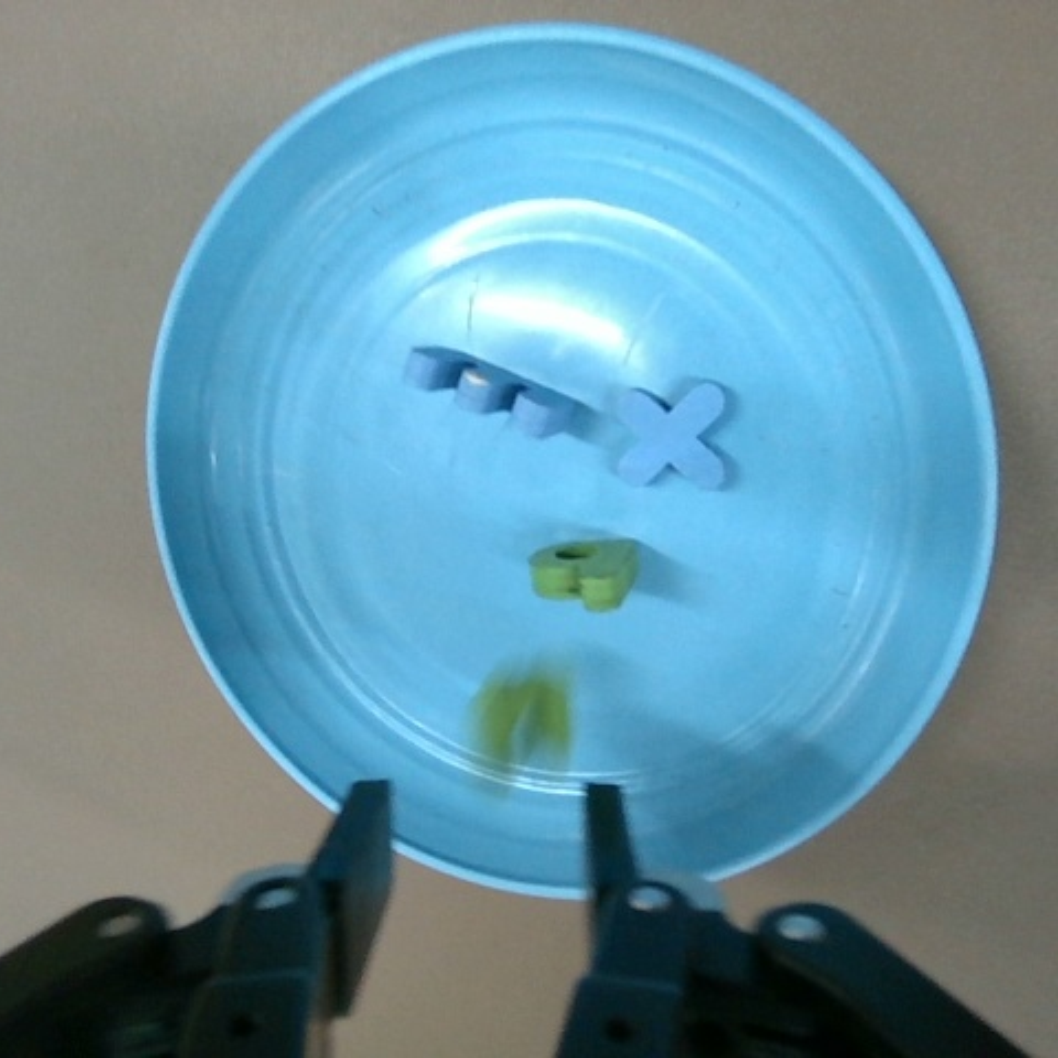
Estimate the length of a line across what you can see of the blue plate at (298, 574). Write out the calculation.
Real span ≈ 19.8 cm
Edge pixels: (155, 516), (991, 400)
Apparent span = √((991 − 155)² + (516 − 400)²) = 844 px
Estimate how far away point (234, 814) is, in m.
0.276
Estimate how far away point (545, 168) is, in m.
0.190
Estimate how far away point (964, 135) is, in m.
0.175
